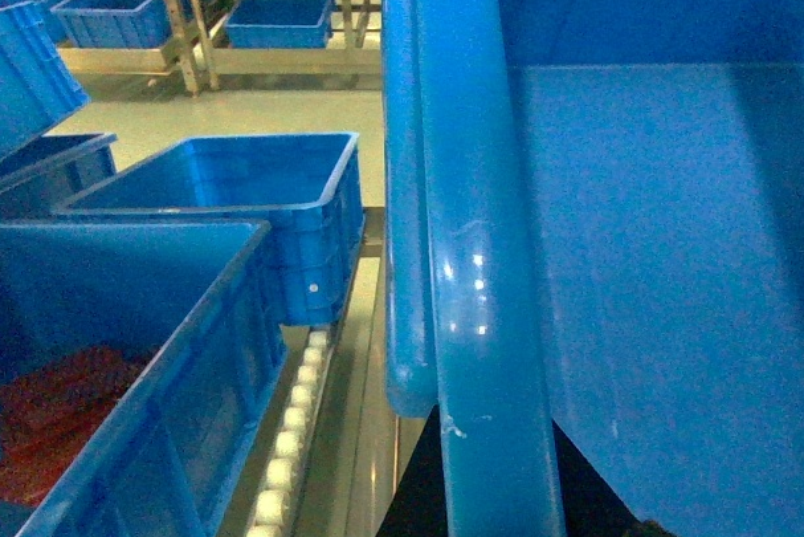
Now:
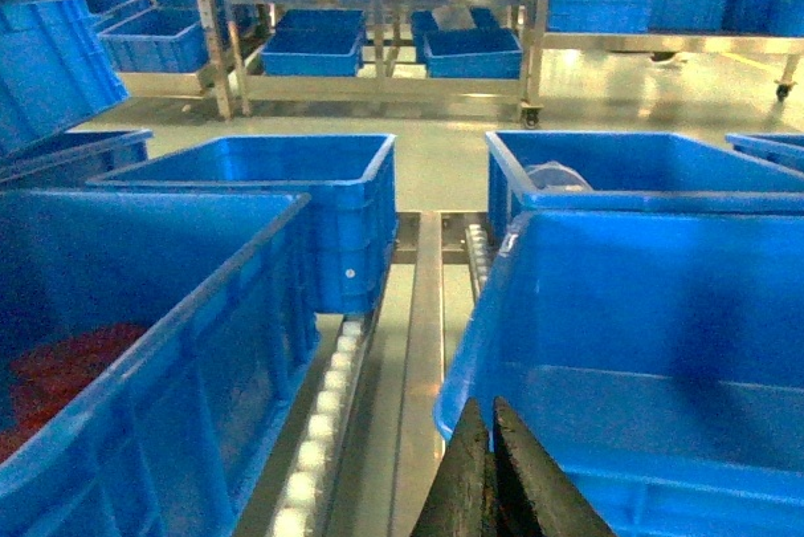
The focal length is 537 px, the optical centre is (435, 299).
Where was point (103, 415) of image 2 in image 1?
[81, 497]
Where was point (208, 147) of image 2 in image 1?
[173, 153]
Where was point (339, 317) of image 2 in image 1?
[306, 328]
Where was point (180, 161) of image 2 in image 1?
[145, 172]
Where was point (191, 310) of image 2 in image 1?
[155, 378]
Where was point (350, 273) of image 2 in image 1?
[313, 288]
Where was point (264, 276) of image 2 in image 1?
[226, 316]
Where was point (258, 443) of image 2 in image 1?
[229, 466]
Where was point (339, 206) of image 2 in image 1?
[299, 227]
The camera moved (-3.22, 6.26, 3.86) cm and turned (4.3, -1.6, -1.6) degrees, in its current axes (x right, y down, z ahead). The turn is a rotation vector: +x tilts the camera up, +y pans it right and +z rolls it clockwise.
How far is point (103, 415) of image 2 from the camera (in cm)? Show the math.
Match in image 1: (81, 497)
Lens distortion: small
With the camera's turn undone = (81, 497) rotated by (-4.3, 1.6, 1.6) degrees = (86, 530)
Disparity in y = 530 − 415 = 115 px
Pixels from centre = 530 − 299 = 231 px
Depth = (focal length × move down − pixels from centre × move ahead) ÷ disparity = (537 × 6.26 − 231 × 3.86) ÷ 115 = (3361.62 − 891.66) ÷ 115 = 2469.96 ÷ 115 = 21.5 cm
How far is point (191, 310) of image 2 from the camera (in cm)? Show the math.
Match in image 1: (155, 378)
Lens distortion: small
With the camera's turn undone = (155, 378) rotated by (-4.3, 1.6, 1.6) degrees = (168, 411)
Disparity in y = 411 − 310 = 101 px
Pixels from centre = 411 − 299 = 112 px
Depth = (focal length × move down − pixels from centre × move ahead) ÷ disparity = (537 × 6.26 − 112 × 3.86) ÷ 101 = (3361.62 − 432.32) ÷ 101 = 2929.3 ÷ 101 = 29.0 cm
